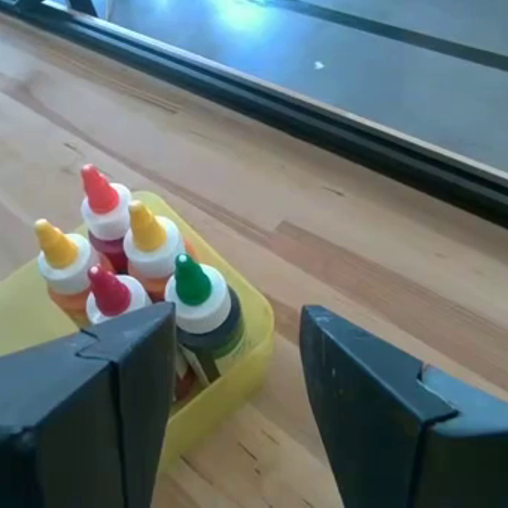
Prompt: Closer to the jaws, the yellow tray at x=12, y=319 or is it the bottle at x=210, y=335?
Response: bottle

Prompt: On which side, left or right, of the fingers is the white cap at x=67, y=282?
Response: left

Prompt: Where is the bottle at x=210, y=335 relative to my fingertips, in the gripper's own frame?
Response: 0.5 centimetres left; 6.1 centimetres down; 9.3 centimetres forward

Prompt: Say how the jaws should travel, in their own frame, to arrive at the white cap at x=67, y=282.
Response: 7.3 centimetres left; 4.3 centimetres down; 11.3 centimetres forward

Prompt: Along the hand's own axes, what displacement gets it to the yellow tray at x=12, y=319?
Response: 13.4 centimetres left; 10.5 centimetres down; 18.4 centimetres forward

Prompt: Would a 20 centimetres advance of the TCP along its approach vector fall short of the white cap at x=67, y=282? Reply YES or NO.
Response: NO

